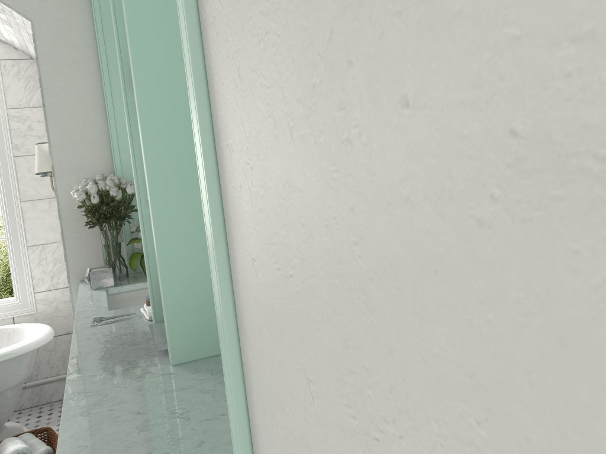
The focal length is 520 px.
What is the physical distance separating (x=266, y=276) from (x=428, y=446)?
31 cm

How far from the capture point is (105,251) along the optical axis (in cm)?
309

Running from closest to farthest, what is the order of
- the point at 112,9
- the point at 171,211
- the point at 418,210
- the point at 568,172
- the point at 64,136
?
the point at 568,172
the point at 418,210
the point at 171,211
the point at 112,9
the point at 64,136

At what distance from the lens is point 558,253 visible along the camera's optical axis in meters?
0.21

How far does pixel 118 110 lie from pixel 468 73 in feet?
10.9

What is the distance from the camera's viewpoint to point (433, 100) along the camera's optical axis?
0.28 meters

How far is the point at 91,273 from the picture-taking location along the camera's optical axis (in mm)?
2907

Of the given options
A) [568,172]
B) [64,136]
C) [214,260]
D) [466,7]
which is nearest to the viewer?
[568,172]

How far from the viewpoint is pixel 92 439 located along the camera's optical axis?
1.13m

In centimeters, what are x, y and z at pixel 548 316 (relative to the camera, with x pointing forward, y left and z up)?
(22, -10, -5)

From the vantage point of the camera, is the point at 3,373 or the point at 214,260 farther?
the point at 3,373

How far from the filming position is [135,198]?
3.34 m

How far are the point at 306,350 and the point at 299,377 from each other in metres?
0.05

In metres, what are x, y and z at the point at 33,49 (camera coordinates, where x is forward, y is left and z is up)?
(3.88, 1.99, 1.15)

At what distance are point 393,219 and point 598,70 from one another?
16 cm

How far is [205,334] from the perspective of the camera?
157 centimetres

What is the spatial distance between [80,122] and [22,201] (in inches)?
54.7

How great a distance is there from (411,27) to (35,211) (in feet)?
15.0

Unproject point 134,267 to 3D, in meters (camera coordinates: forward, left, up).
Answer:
(3.28, 1.05, -0.39)

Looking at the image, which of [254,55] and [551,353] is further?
[254,55]

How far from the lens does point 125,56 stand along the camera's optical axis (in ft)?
6.21

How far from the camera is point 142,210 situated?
6.32 ft

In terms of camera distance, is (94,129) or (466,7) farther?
(94,129)
